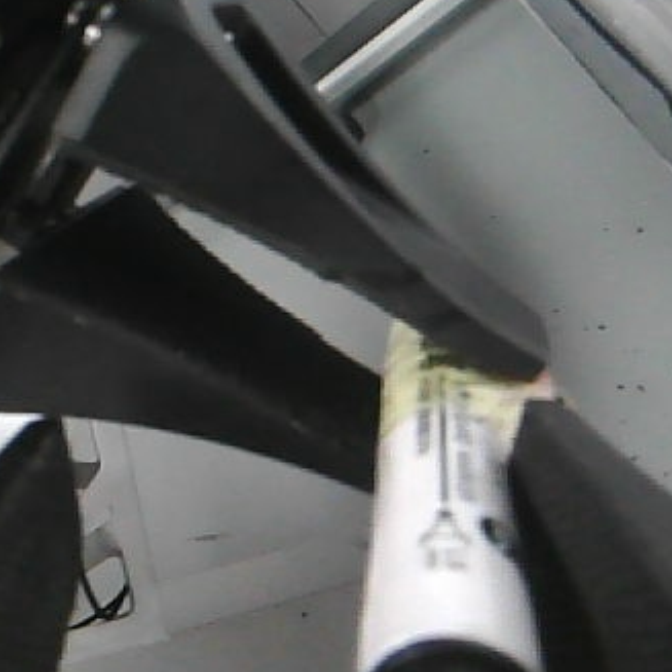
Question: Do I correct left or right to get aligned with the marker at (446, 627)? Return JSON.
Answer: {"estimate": "right"}

